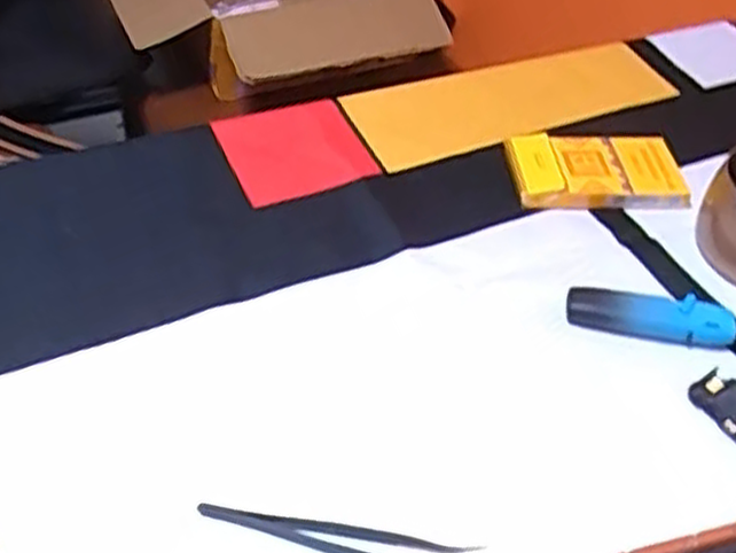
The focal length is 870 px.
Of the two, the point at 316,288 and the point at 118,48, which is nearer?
the point at 316,288

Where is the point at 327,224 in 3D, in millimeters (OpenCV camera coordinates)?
(-23, -30, 502)

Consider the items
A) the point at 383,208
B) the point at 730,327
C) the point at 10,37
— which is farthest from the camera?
the point at 10,37

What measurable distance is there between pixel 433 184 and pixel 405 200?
0.026 m

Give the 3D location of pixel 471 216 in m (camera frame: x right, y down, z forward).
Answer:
(0.060, -0.035, 0.511)

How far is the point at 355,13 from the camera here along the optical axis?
1.092m

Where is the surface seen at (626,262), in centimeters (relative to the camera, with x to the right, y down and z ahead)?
(14.7, -0.8, 50.0)

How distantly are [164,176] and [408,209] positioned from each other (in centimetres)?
14.6

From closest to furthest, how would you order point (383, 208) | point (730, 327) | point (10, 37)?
point (730, 327)
point (383, 208)
point (10, 37)

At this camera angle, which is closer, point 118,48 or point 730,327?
point 730,327

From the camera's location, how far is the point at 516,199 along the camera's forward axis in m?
0.521

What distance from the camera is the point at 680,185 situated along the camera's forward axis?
52.7 centimetres

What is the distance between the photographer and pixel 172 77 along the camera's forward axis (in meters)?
1.099

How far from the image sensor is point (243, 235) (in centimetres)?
49.5

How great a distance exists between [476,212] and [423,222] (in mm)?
34

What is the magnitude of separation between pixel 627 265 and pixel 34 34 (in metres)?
0.794

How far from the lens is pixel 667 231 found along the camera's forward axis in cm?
52.2

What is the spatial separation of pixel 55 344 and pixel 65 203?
0.111m

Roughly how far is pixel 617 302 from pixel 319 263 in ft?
0.519

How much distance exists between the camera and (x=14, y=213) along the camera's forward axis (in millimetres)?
494

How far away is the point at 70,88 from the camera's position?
3.489ft

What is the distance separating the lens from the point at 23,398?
1.384ft

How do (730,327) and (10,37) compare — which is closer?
(730,327)
